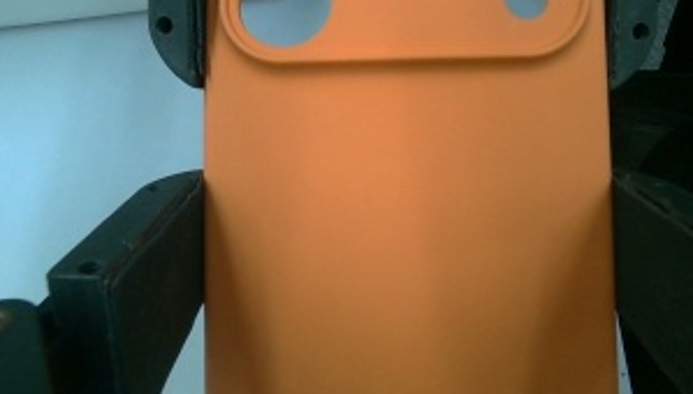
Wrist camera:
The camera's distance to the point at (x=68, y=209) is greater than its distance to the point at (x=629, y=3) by one hundred forty-seven millimetres.
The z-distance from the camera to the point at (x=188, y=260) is eighty-one millimetres.
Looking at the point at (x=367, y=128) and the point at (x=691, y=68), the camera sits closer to the point at (x=367, y=128).
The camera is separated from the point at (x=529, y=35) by eighty-four millimetres.
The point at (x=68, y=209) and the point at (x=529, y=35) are two hundred eighteen millimetres apart.
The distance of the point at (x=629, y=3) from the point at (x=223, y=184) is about seventy-six millimetres.
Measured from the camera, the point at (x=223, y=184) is eighty-six millimetres away.
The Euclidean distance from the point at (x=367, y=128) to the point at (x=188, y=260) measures thirty-six millimetres.
